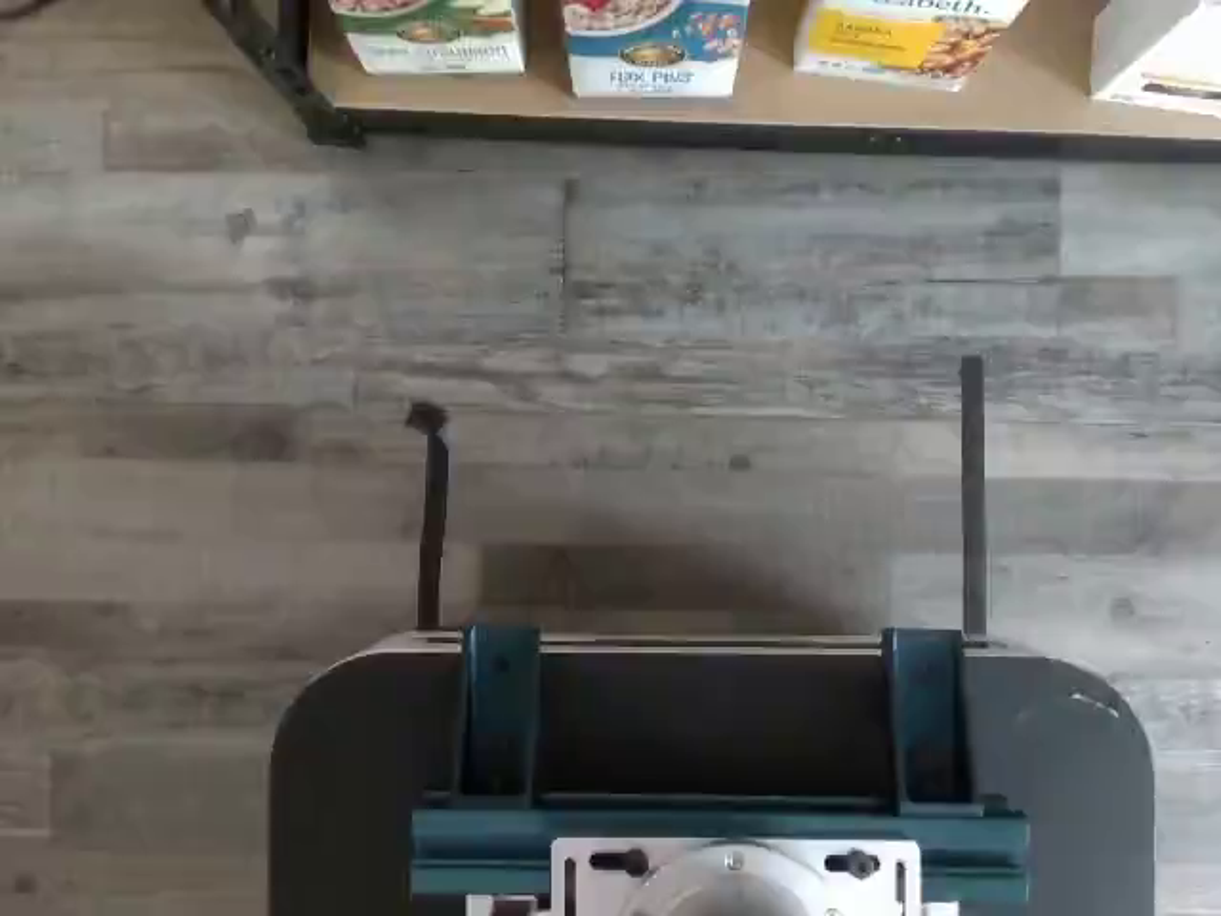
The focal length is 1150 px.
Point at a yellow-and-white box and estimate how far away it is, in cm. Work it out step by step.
Location: (907, 44)
Edges: (794, 45), (991, 45)
Size in pixels = 991 - 794 = 197 px
Actual size ≈ 14.3 cm
Distance from the camera = focal length · actual size / size in pixels = 1150 · 14.3 / 197 = 83.5 cm
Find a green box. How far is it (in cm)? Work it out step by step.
Location: (430, 37)
Edges: (346, 37), (523, 37)
Size in pixels = 523 - 346 = 177 px
Actual size ≈ 12.8 cm
Distance from the camera = focal length · actual size / size in pixels = 1150 · 12.8 / 177 = 83.2 cm
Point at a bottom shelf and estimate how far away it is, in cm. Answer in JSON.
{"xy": [762, 107], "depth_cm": 91.4}
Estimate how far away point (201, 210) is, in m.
1.001
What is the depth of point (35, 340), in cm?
100.4
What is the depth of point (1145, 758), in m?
0.656
